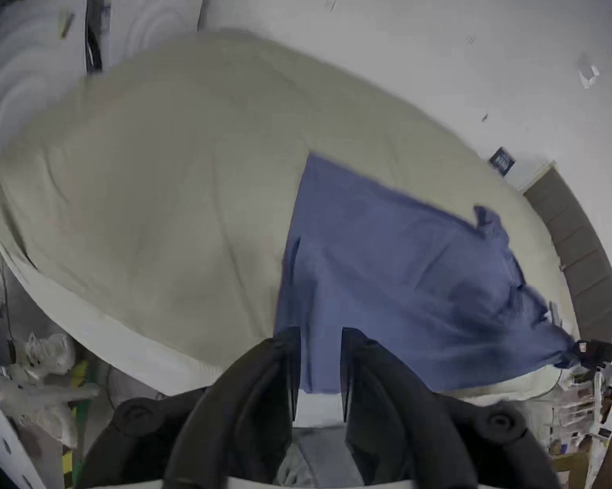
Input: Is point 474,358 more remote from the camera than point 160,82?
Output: no
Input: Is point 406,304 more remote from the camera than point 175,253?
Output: yes
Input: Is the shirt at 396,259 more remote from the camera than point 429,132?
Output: no
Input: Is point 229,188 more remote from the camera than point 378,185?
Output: no
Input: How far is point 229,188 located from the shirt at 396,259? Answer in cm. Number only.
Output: 25.5
